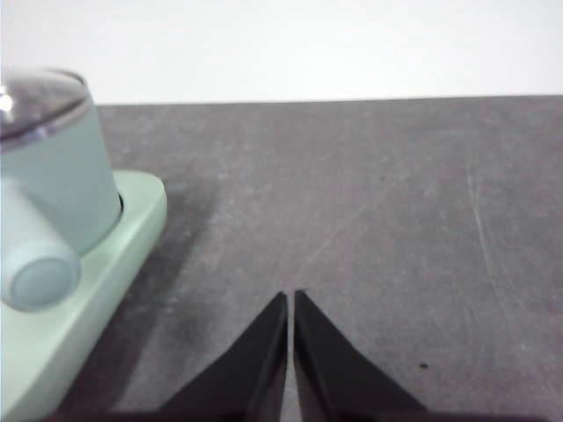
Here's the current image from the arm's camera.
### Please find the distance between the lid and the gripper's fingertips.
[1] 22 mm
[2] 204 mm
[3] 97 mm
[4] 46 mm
[2]

